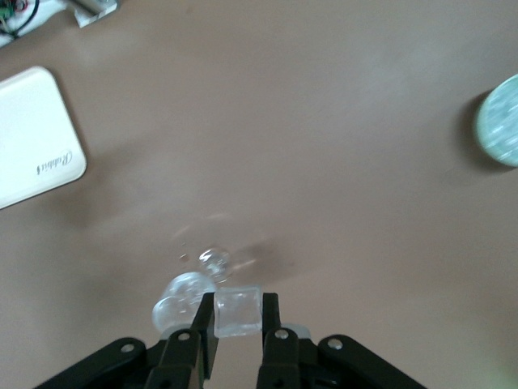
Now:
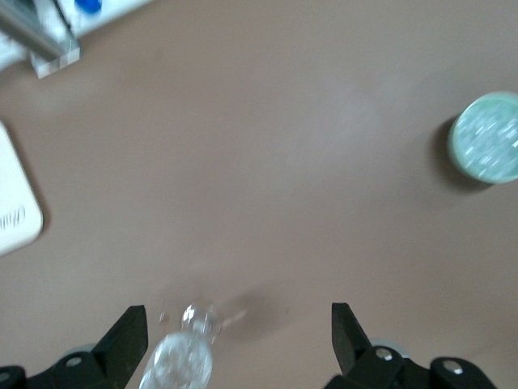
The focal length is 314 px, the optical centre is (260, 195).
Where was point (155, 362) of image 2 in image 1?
[173, 292]
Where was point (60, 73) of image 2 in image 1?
[99, 23]
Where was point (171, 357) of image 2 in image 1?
[185, 290]
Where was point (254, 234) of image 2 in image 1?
[268, 192]
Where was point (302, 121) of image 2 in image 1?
[325, 86]
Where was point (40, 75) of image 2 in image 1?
[81, 25]
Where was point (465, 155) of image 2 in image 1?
[491, 134]
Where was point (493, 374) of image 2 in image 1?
[478, 343]
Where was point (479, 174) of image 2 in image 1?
[501, 156]
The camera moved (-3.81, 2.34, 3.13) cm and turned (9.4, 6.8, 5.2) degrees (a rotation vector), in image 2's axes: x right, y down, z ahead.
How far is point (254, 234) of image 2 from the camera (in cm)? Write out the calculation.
Match in image 1: (268, 192)
Lens distortion: small
With the camera's turn undone = (268, 192) rotated by (-9.4, -6.8, -5.2) degrees = (233, 245)
Disparity in x = 233 - 254 = -21 px
Pixels from centre = 233 - 260 = -27 px
Depth = (focal length * move right - pixels from centre * move ahead) / disparity = (314 * (-3.81) - (-27) * 3.13) / (-21) = (-1196.34 - (-84.51)) / (-21) = -1111.83 / (-21) = 52.9 cm
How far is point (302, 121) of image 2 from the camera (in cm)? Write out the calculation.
Match in image 1: (325, 86)
Lens distortion: small
With the camera's turn undone = (325, 86) rotated by (-9.4, -6.8, -5.2) degrees = (278, 139)
Disparity in x = 278 - 302 = -24 px
Pixels from centre = 278 - 260 = 18 px
Depth = (focal length * move right - pixels from centre * move ahead) / disparity = (314 * (-3.81) - 18 * 3.13) / (-24) = (-1196.34 - 56.34) / (-24) = -1252.68 / (-24) = 52.2 cm
